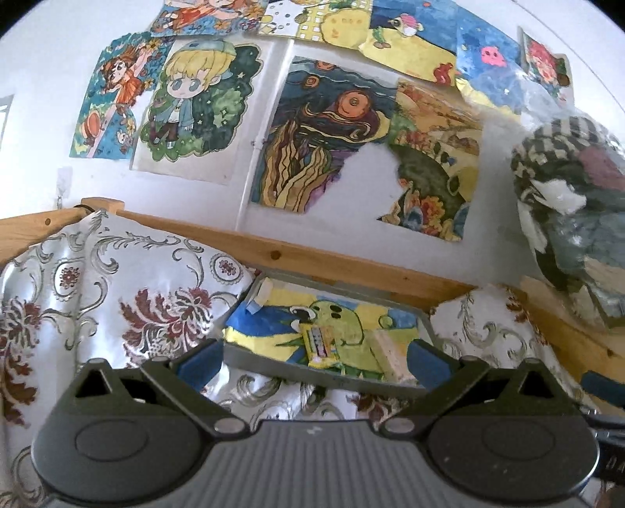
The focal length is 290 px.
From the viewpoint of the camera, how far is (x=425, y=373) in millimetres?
113

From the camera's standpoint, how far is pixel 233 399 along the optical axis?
35.7cm

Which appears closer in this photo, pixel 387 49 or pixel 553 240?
pixel 553 240

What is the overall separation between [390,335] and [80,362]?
512 millimetres

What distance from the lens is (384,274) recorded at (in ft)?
2.016

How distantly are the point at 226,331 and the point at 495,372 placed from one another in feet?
1.209

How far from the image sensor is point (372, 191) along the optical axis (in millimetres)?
638

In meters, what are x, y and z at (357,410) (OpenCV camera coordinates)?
(0.059, 0.195, 0.371)

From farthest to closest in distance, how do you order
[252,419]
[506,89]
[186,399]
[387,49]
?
1. [387,49]
2. [506,89]
3. [252,419]
4. [186,399]

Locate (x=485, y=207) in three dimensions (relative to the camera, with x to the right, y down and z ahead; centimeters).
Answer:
(45.4, -17.2, 66.5)

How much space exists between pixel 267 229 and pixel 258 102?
0.296 m

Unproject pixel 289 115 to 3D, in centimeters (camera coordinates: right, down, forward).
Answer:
(-5.8, -34.9, 57.8)

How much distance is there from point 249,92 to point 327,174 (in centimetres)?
26.8

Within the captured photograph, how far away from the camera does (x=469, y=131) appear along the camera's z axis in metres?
0.614

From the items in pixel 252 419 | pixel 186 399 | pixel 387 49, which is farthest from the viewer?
pixel 387 49

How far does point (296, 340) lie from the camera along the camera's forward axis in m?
0.472

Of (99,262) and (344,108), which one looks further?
(344,108)

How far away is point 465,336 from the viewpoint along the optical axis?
49.7cm

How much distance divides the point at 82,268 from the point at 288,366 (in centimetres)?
33.0

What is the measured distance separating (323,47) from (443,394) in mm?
735

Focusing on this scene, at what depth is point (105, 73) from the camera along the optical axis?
49.0cm

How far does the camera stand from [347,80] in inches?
22.31

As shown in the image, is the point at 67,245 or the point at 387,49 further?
the point at 387,49
